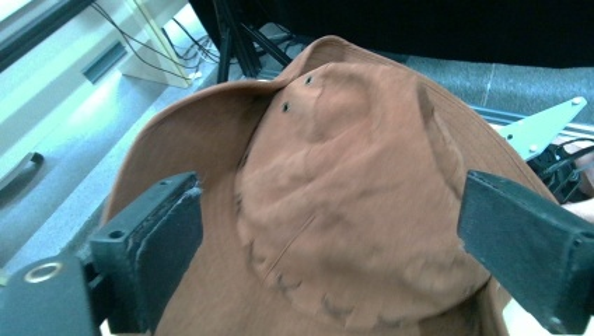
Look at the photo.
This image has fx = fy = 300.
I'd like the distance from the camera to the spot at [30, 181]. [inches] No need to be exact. Around 58 inches.
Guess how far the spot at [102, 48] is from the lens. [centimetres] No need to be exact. The camera is 120 centimetres from the spot at [102, 48].
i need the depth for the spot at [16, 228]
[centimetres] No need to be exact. The depth is 133 centimetres.
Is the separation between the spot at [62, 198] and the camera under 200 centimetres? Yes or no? yes
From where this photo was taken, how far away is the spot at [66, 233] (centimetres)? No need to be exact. I'd estimate 126 centimetres.
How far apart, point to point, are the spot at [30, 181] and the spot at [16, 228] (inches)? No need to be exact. Straight line: 10 inches.
